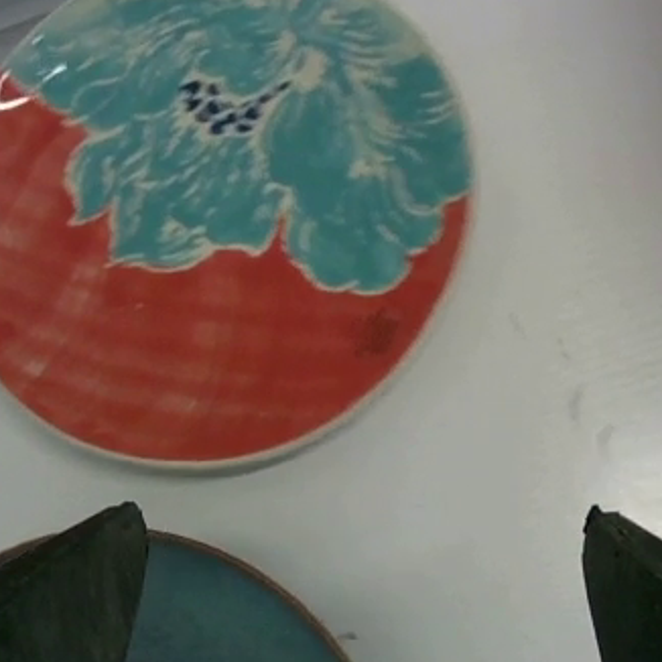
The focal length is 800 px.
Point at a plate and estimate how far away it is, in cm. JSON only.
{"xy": [214, 179], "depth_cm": 32.9}
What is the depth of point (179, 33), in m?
0.335
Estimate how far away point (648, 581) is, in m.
0.112
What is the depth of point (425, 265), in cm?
30.4
